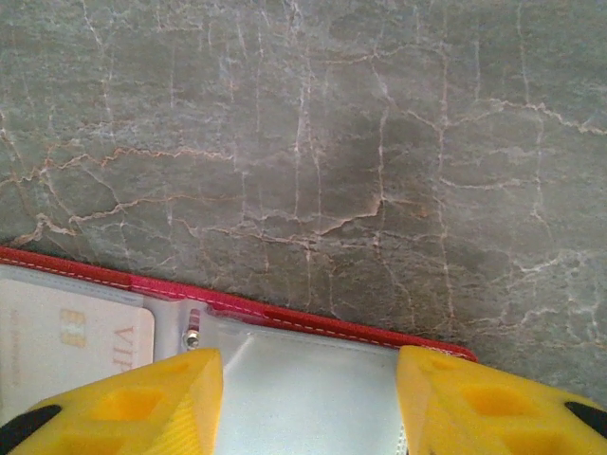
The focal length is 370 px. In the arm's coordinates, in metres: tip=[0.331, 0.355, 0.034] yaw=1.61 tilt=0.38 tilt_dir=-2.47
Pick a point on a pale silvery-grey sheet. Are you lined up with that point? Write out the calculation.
Pale silvery-grey sheet: pixel (303, 403)
Where the gripper would land: (317, 344)
Error right in the picture: about -0.003 m
Error up in the picture: about -0.017 m
Picture right, in the arm's axes = (cos(yaw), sin(yaw)) = (cos(1.61), sin(1.61)) = (-0.039, 0.999)
Picture up, in the arm's axes = (-sin(yaw), cos(yaw)) = (-0.999, -0.039)
Move = error right * picture right + error up * picture up = -0.003 * (-0.039, 0.999) + (-0.017) * (-0.999, -0.039) = (0.017, -0.002) m
Target = tip + move = (0.331, 0.355) + (0.017, -0.002) = (0.348, 0.353) m
Distance to move = sqrt(0.017^2 + (-0.002)^2) = 0.017 m
Lined up (within 0.02 m)? 0.017 < 0.02, so yes
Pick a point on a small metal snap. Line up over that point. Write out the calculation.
Small metal snap: pixel (193, 334)
Where the gripper would land: (317, 344)
Error right in the picture: about -0.037 m
Error up in the picture: about 0.000 m
Picture right, in the arm's axes = (cos(yaw), sin(yaw)) = (cos(1.61), sin(1.61)) = (-0.039, 0.999)
Picture up, in the arm's axes = (-sin(yaw), cos(yaw)) = (-0.999, -0.039)
Move = error right * picture right + error up * picture up = -0.037 * (-0.039, 0.999) + 0.000 * (-0.999, -0.039) = (0.001, -0.037) m
Target = tip + move = (0.331, 0.355) + (0.001, -0.037) = (0.332, 0.318) m
Distance to move = sqrt(0.001^2 + (-0.037)^2) = 0.037 m
Lined up to begin with (within 0.02 m)? 0.037 >= 0.02, so no
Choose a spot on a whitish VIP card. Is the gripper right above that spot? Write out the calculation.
Whitish VIP card: pixel (66, 331)
Where the gripper would land: (317, 344)
Error right in the picture: about -0.076 m
Error up in the picture: about 0.000 m
Picture right, in the arm's axes = (cos(yaw), sin(yaw)) = (cos(1.61), sin(1.61)) = (-0.039, 0.999)
Picture up, in the arm's axes = (-sin(yaw), cos(yaw)) = (-0.999, -0.039)
Move = error right * picture right + error up * picture up = -0.076 * (-0.039, 0.999) + 0.000 * (-0.999, -0.039) = (0.003, -0.076) m
Target = tip + move = (0.331, 0.355) + (0.003, -0.076) = (0.334, 0.279) m
Distance to move = sqrt(0.003^2 + (-0.076)^2) = 0.076 m
Lined up (within 0.02 m)? 0.076 >= 0.02, so no
